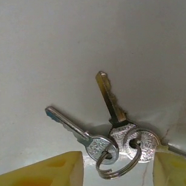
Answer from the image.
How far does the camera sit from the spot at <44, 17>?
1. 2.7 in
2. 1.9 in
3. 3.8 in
3
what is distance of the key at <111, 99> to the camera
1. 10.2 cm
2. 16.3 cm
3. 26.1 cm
1
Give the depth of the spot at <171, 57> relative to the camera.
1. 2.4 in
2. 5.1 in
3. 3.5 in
3
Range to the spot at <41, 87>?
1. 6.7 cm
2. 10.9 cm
2
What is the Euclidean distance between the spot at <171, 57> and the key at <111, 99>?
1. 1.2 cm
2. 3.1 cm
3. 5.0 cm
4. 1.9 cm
2
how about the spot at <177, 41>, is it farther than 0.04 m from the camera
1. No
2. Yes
2
